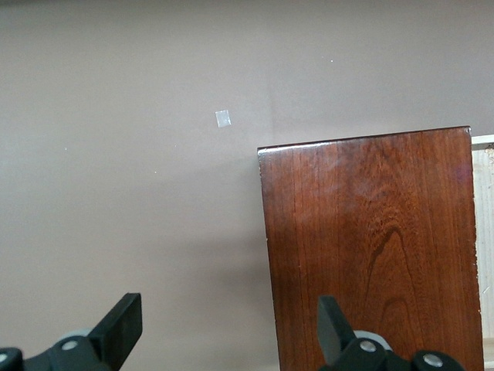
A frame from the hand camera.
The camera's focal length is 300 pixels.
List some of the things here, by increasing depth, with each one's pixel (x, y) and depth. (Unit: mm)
brown wooden board: [384, 226]; 363 mm
small clear tape piece: [223, 119]; 565 mm

